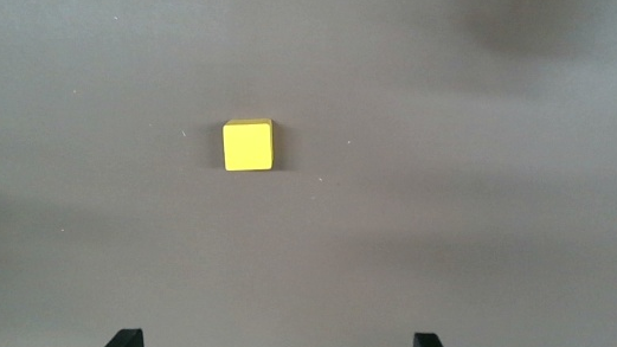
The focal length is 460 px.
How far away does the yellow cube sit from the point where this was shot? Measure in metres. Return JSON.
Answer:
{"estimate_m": 0.487}
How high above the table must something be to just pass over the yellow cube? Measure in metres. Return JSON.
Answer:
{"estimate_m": 0.050}
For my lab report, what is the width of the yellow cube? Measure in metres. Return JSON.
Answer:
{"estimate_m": 0.051}
